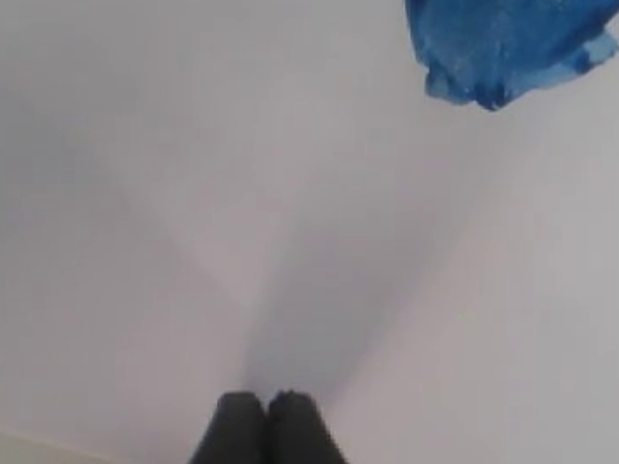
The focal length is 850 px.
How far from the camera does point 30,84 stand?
0.360 feet

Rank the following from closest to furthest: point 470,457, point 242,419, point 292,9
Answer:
point 242,419, point 292,9, point 470,457

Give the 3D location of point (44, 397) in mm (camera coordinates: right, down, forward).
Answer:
(-35, 22, 111)

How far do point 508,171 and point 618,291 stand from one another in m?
0.039

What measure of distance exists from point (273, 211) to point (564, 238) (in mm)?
67

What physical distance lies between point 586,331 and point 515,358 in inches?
0.80

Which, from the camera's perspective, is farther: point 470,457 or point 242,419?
point 470,457

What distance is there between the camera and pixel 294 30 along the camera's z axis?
5.24 inches

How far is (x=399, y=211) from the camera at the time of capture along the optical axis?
0.145m

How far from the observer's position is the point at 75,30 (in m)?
0.113

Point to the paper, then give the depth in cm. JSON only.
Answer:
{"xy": [136, 198], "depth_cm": 11.8}

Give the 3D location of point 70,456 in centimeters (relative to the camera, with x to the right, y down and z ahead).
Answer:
(-3.2, 3.0, 11.4)

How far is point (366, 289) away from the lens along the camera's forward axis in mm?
142

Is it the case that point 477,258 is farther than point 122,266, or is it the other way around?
point 477,258

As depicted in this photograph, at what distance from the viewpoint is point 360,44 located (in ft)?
0.460

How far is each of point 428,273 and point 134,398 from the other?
5.7 cm

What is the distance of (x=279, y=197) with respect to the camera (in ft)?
0.432

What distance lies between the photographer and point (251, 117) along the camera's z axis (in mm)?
129
